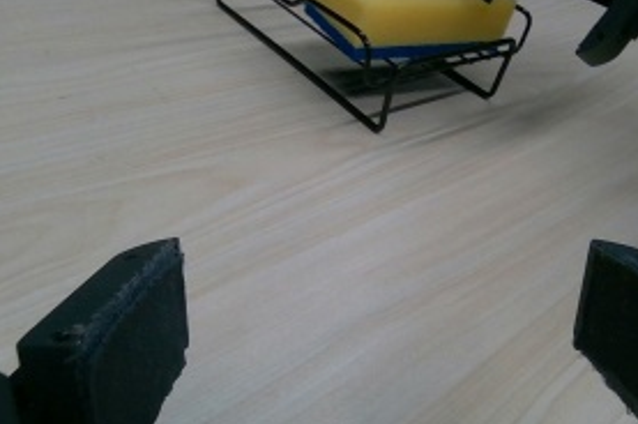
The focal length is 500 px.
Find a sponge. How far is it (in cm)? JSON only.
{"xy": [408, 1], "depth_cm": 26.9}
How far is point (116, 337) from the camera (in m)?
0.071
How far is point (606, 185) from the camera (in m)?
0.297
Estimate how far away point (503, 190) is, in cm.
27.6
